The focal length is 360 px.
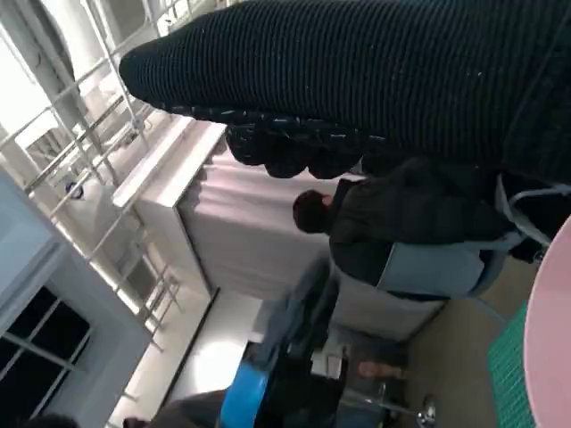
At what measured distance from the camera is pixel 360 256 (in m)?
1.103

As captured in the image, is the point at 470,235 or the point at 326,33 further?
the point at 470,235

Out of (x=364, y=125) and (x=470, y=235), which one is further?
(x=470, y=235)

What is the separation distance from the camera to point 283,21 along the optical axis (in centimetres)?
6.2

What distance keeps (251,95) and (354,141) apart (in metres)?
0.021

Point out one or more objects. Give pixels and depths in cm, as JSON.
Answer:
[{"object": "seated person", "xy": [401, 223], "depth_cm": 100.9}]

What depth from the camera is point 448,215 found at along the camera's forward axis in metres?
0.968

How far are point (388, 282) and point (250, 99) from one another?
107.3 cm

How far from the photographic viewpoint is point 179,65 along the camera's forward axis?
0.071 meters

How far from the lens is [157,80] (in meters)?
0.074

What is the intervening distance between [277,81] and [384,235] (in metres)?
1.018

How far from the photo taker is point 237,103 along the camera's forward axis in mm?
70

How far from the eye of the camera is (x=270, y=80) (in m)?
0.065

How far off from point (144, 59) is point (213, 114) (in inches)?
0.76

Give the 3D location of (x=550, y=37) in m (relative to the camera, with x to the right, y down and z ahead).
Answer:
(0.035, -0.023, 0.048)

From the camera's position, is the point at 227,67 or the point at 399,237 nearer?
the point at 227,67

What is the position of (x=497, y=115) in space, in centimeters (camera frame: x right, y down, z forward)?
(3.2, -1.5, 5.4)

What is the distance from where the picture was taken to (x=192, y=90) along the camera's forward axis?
7.2 centimetres
